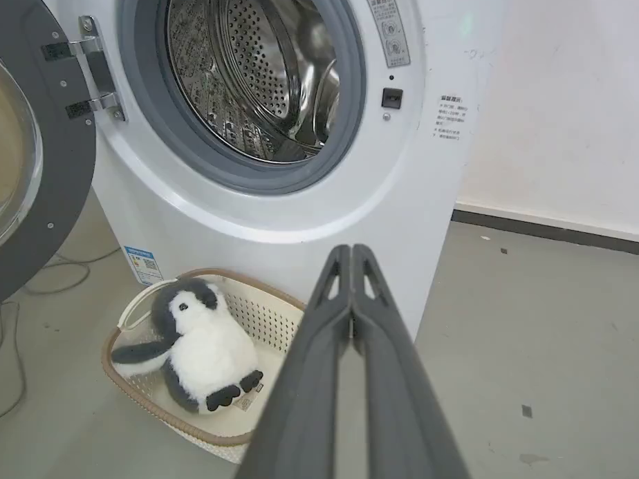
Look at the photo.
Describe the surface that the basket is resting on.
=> The basket is resting on a smooth grey floor.
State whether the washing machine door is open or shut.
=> Open
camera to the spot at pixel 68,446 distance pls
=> approx. 547 mm
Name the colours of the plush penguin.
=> Dark grey, black and white
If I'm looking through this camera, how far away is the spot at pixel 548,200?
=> approx. 877 mm
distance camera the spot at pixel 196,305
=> approx. 554 mm
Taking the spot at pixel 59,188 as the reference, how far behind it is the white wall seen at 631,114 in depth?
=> approx. 213 mm
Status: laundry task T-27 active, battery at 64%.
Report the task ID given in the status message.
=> T-27
